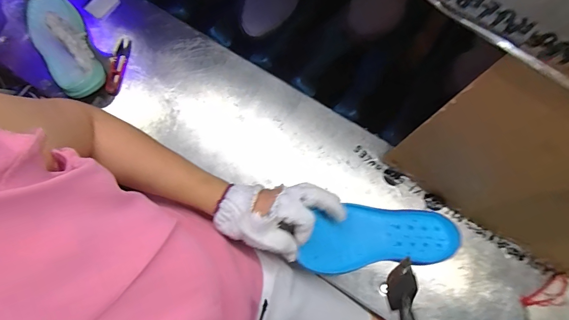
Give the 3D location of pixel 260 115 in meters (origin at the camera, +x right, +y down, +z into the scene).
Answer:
(-0.041, -0.075, 0.577)

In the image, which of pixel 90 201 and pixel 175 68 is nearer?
pixel 90 201

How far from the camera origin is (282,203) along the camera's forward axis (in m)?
0.415

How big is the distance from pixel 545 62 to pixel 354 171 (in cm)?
32.6

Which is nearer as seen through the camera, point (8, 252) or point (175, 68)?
point (8, 252)

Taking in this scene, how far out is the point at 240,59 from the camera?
601 millimetres

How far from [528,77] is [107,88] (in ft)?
1.902

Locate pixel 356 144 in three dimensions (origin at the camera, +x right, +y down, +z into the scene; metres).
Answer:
(0.118, -0.025, 0.565)

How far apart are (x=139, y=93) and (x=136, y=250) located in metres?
0.395

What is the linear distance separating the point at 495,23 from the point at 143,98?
514 mm

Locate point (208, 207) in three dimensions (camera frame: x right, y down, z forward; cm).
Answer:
(-9.5, 5.9, 43.0)

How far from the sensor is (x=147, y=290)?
10.08 inches

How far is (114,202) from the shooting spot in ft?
0.896

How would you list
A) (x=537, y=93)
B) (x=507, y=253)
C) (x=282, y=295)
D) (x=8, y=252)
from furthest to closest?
(x=507, y=253) > (x=282, y=295) > (x=537, y=93) > (x=8, y=252)

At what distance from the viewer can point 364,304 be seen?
1.698ft

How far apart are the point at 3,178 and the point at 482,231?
58.5 centimetres

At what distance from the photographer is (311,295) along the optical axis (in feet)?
1.640

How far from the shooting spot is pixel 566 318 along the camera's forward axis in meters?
0.501

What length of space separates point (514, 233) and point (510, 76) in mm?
313

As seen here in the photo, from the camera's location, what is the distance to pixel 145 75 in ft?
1.952

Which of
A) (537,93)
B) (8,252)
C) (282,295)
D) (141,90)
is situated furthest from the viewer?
(141,90)

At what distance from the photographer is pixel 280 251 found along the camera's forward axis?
0.420 metres

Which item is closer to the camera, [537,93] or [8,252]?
[8,252]
